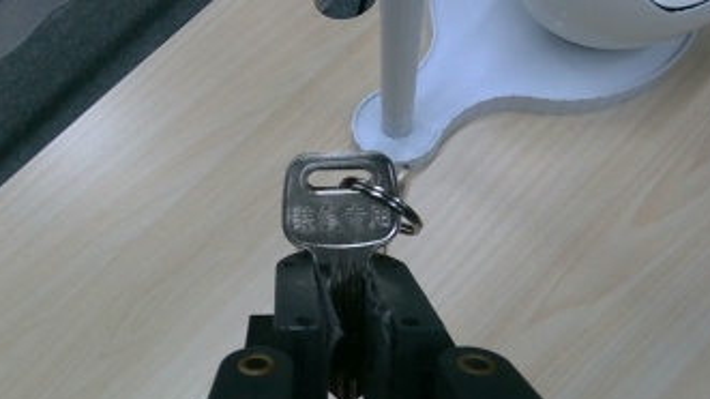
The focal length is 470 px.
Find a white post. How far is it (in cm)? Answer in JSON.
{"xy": [395, 119], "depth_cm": 28.9}
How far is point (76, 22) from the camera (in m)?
1.408
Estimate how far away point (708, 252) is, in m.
0.269
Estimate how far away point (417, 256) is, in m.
0.296
